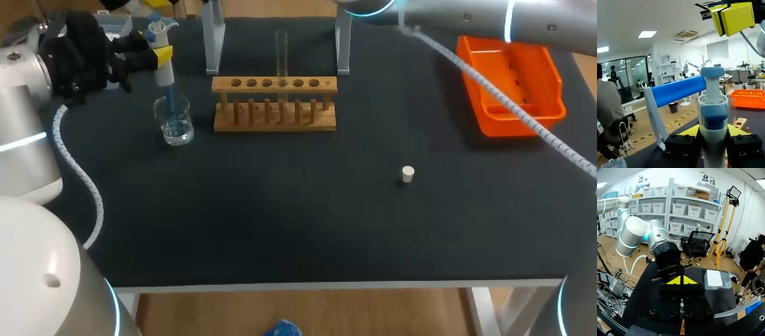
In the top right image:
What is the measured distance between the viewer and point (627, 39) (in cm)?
345.7

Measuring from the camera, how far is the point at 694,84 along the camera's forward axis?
0.444 m

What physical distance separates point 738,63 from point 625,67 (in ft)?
20.218

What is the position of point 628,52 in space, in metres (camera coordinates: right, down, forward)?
(-3.047, -1.666, 5.190)

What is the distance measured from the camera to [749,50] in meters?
4.293

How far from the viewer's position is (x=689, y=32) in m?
3.882

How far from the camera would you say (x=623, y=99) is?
1701 mm

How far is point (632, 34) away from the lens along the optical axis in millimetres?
3207

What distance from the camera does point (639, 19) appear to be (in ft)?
7.571

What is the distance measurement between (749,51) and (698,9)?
3685 millimetres

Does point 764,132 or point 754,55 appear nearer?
point 764,132

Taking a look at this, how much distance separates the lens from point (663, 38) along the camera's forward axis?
173.18 inches

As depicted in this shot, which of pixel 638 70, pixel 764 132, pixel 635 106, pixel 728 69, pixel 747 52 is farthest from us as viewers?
pixel 638 70

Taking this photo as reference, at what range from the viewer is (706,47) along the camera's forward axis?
6455 millimetres

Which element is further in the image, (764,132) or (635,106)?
(635,106)

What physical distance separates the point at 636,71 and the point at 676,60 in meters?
2.406

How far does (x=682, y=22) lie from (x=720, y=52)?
3601 millimetres

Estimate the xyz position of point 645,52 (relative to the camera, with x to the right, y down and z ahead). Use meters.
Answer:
(-2.126, -1.746, 5.702)

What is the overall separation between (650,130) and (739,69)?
4151mm

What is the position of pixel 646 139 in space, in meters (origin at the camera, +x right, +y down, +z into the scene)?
(-0.710, 0.997, 1.714)

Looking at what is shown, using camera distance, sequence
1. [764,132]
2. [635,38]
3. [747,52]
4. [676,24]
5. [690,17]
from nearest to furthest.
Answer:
[764,132] → [690,17] → [676,24] → [635,38] → [747,52]

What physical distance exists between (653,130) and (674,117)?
2.196m

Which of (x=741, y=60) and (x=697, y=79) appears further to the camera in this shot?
(x=741, y=60)
